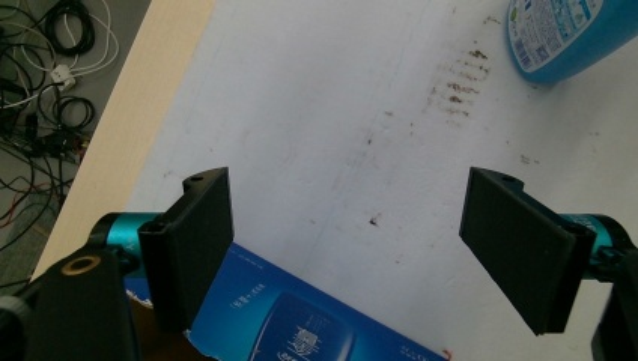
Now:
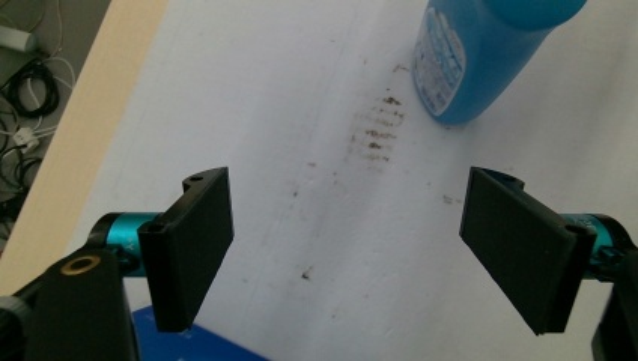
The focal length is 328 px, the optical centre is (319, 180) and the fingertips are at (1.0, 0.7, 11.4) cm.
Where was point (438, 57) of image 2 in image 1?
[556, 5]
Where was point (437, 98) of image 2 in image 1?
[537, 52]
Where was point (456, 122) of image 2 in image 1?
[547, 81]
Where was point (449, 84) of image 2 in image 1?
[562, 36]
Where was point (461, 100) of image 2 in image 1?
[570, 54]
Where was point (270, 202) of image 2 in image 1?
[342, 148]
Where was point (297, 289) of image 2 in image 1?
[363, 234]
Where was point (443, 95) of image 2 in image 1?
[547, 48]
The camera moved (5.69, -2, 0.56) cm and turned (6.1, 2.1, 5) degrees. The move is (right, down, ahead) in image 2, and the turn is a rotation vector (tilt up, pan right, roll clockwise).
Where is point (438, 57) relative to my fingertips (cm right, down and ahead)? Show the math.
In image 1: (556, 5)
Lens distortion: small
With the camera's turn undone = (556, 5) rotated by (-6.1, -2.1, -5) degrees = (514, 33)
Disparity in x = 514 - 438 = 76 px
Pixels from centre = 514 - 319 = 195 px
Depth = (focal length · move right - pixels from centre · move ahead) / disparity = (328 · 5.69 - 195 · 0.56) / 76 = (1866.32 - 109.2) / 76 = 1757.12 / 76 = 23.1 cm
Right of the camera = (x - centre x) · depth / focal length = (438 - 319) · 23.1 / 328 = 8.4 cm
Down from the camera = (y - centre y) · depth / focal length = (57 - 180) · 23.1 / 328 = -8.7 cm
From the fingertips = (right, down, depth) - fingertips = (8.4, -8.7, 23.1) - (1.0, 0.7, 11.4) = (7.4, -9.4, 11.7) cm
Would closing now pinch that exact spot? no
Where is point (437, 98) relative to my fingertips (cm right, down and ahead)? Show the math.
In image 1: (537, 52)
Lens distortion: small
With the camera's turn undone = (537, 52) rotated by (-6.1, -2.1, -5) degrees = (503, 76)
Disparity in x = 503 - 437 = 66 px
Pixels from centre = 503 - 319 = 184 px
Depth = (focal length · move right - pixels from centre · move ahead) / disparity = (328 · 5.69 - 184 · 0.56) / 66 = (1866.32 - 103.04) / 66 = 1763.28 / 66 = 26.7 cm
Right of the camera = (x - centre x) · depth / focal length = (437 - 319) · 26.7 / 328 = 9.6 cm
Down from the camera = (y - centre y) · depth / focal length = (98 - 180) · 26.7 / 328 = -6.7 cm
From the fingertips = (right, down, depth) - fingertips = (9.6, -6.7, 26.7) - (1.0, 0.7, 11.4) = (8.6, -7.4, 15.3) cm
Would closing now pinch that exact spot? no
